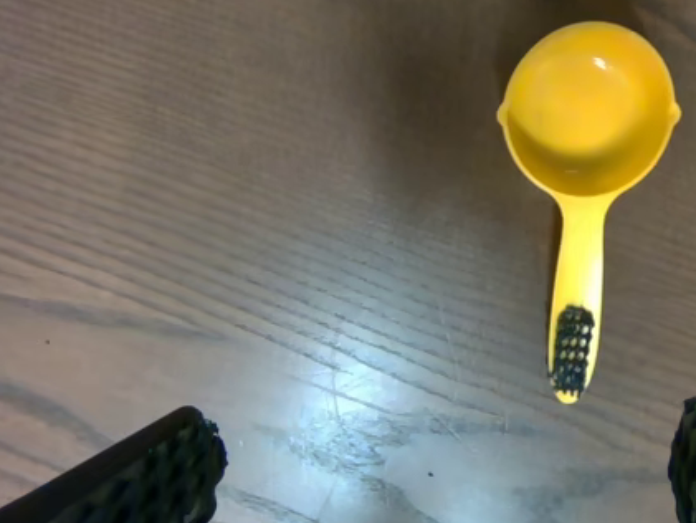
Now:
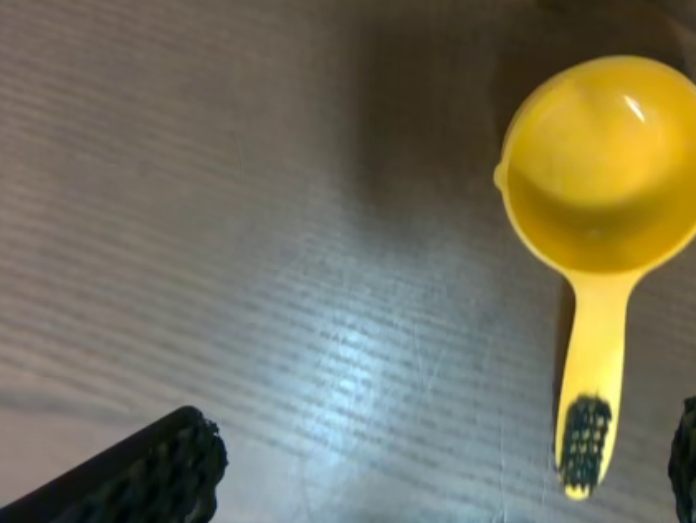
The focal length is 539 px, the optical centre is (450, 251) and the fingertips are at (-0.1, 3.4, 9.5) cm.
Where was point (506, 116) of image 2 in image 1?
[506, 76]
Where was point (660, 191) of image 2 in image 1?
[626, 132]
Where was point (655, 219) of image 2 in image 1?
[623, 154]
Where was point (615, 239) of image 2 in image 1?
[592, 173]
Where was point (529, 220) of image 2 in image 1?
[524, 154]
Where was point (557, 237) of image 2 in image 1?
[546, 170]
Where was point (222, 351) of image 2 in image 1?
[269, 274]
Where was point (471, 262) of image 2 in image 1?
[476, 201]
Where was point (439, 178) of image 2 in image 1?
[450, 129]
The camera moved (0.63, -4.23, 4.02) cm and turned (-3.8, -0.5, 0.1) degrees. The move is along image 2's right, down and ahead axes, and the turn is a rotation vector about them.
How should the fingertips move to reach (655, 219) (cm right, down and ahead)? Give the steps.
In image 1: (623, 154)
Lens distortion: small
With the camera's turn undone = (623, 154) rotated by (3.8, 0.5, -0.1) degrees = (631, 116)
Shift in y = 116 − 219 = -103 px
Pixels from centre = 116 − 251 = -135 px
Depth = (focal length × move down − pixels from centre × move ahead) ÷ shift = (539 × (-4.23) − (-135) × 4.02) ÷ (-103) = (-2279.97 − (-542.7)) ÷ (-103) = -1737.27 ÷ (-103) = 16.9 cm
Right of the camera = (x − centre x) × depth ÷ focal length = (655 − 450) × 16.9 ÷ 539 = 6.4 cm
Down from the camera = (y − centre y) × depth ÷ focal length = (219 − 251) × 16.9 ÷ 539 = -1.0 cm
From the fingertips = (right, down, depth) − fingertips = (6.4, -1.0, 16.9) − (-0.1, 3.4, 9.5) = (6.5, -4.4, 7.4) cm
If I closed now, would that point be between the fingertips? no
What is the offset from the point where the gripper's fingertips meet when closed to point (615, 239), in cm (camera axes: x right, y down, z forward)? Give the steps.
In image 1: (592, 173)
Lens distortion: small
With the camera's turn undone = (592, 173) rotated by (3.8, 0.5, -0.1) degrees = (599, 136)
Shift in y = 136 − 239 = -103 px
Pixels from centre = 136 − 251 = -115 px
Depth = (focal length × move down − pixels from centre × move ahead) ÷ shift = (539 × (-4.23) − (-115) × 4.02) ÷ (-103) = (-2279.97 − (-462.3)) ÷ (-103) = -1817.67 ÷ (-103) = 17.6 cm
Right of the camera = (x − centre x) × depth ÷ focal length = (615 − 450) × 17.6 ÷ 539 = 5.4 cm
Down from the camera = (y − centre y) × depth ÷ focal length = (239 − 251) × 17.6 ÷ 539 = -0.4 cm
From the fingertips = (right, down, depth) − fingertips = (5.4, -0.4, 17.6) − (-0.1, 3.4, 9.5) = (5.5, -3.8, 8.1) cm
If I closed now, would that point be between the fingertips? no
